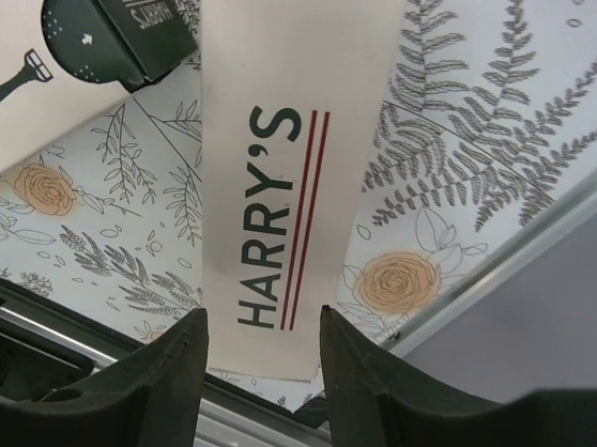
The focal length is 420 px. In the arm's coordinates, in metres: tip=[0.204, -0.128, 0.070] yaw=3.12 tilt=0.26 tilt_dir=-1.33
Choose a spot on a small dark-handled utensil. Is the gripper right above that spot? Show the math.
Small dark-handled utensil: pixel (34, 70)
Spot straight below the gripper: (267, 273)
Gap right in the image ≈ -0.059 m
Gap up in the image ≈ 0.080 m
Image right, in the arm's axes = (cos(yaw), sin(yaw)) = (cos(3.12), sin(3.12)) = (-1.000, 0.022)
Image up, in the arm's axes = (-sin(yaw), cos(yaw)) = (-0.022, -1.000)
Move = gap right · image right + gap up · image up = -0.059 · (-1.000, 0.022) + 0.080 · (-0.022, -1.000) = (0.057, -0.081) m
Target = tip + move = (0.204, -0.128) + (0.057, -0.081) = (0.261, -0.209) m
Distance to move = √(0.057² + (-0.081)²) = 0.099 m
Lined up (within 0.02 m)? 0.099 ≥ 0.02, so no
